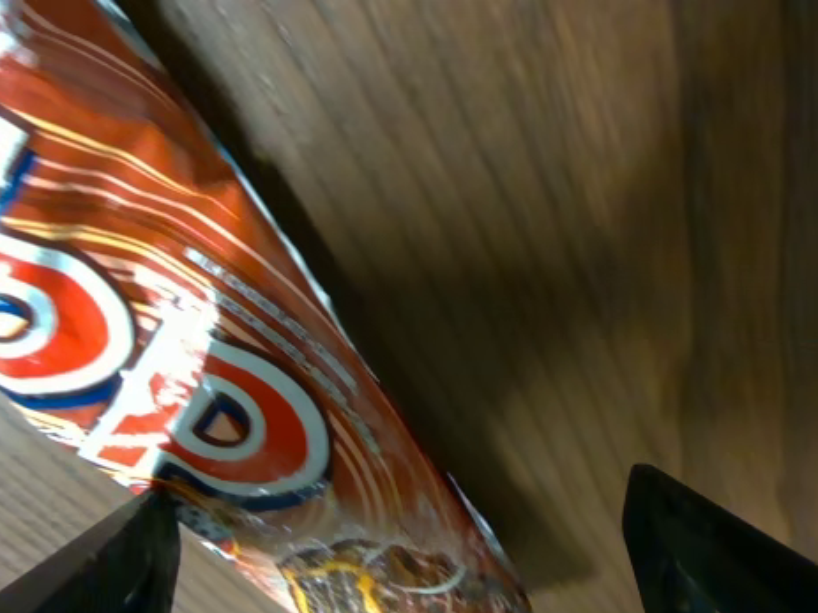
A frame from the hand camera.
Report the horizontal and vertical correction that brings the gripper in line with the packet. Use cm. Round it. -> Slide 4 centimetres left and 5 centimetres up.
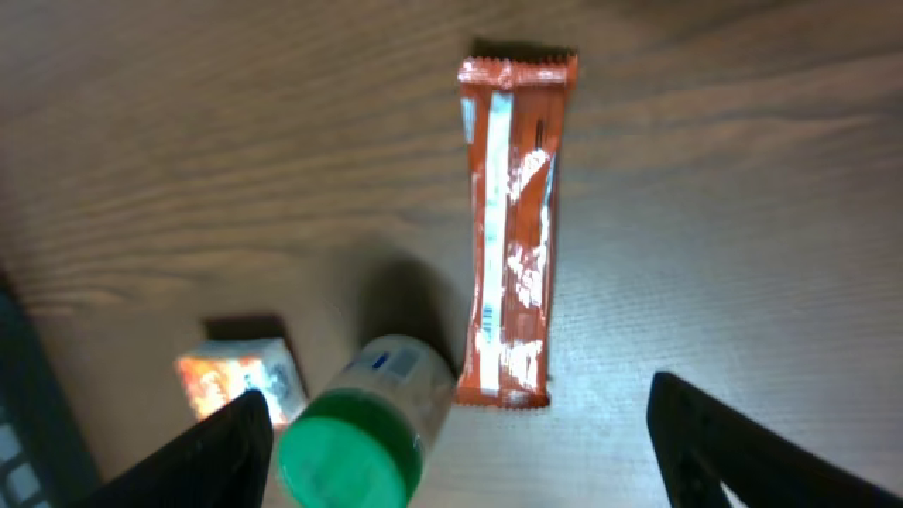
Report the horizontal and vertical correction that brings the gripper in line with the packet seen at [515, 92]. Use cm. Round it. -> Slide 3 centimetres right and 5 centimetres up.
